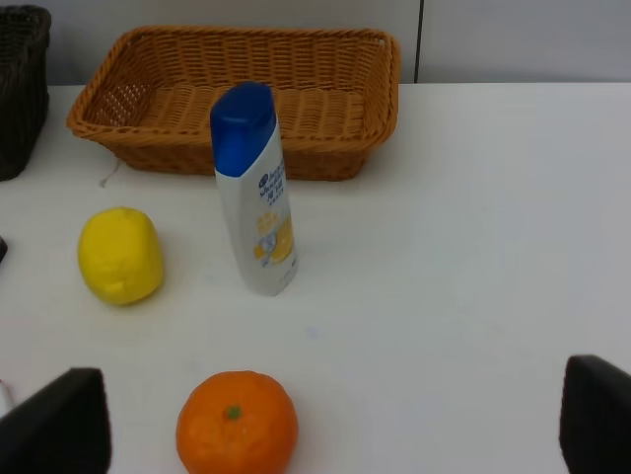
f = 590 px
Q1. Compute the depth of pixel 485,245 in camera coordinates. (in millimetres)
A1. 491 mm.

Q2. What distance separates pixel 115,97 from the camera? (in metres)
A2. 0.586 m.

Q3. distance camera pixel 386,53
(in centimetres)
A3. 56.4 cm.

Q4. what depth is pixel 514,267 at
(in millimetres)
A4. 474 mm.

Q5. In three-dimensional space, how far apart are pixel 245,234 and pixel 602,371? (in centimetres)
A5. 32.3 cm.

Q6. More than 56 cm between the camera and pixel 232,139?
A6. No.

